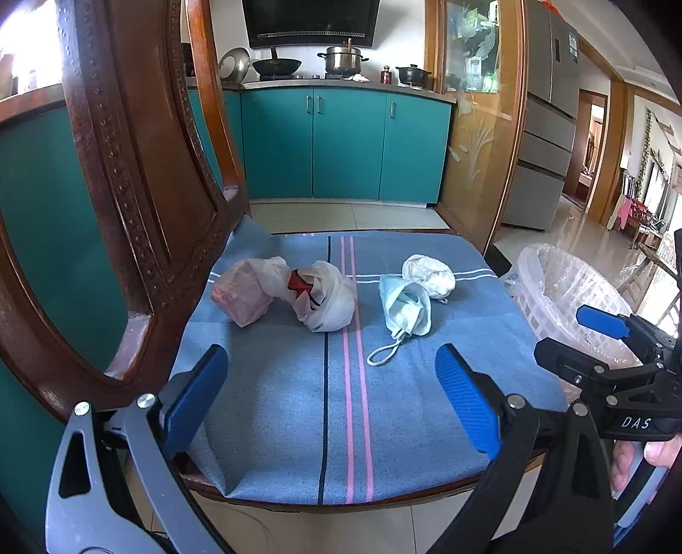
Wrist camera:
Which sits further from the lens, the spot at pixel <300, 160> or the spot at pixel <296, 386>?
The spot at pixel <300, 160>
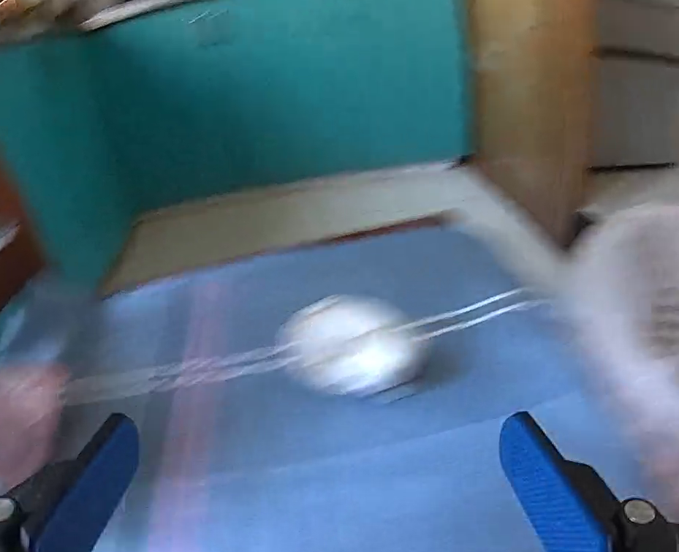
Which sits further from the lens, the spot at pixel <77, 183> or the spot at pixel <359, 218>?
The spot at pixel <359, 218>
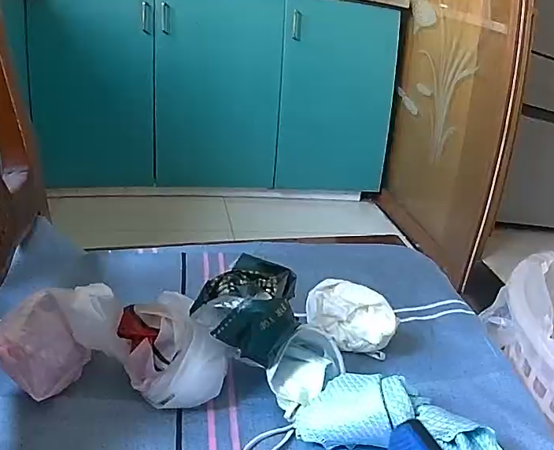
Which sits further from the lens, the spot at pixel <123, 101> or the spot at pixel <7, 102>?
The spot at pixel <123, 101>
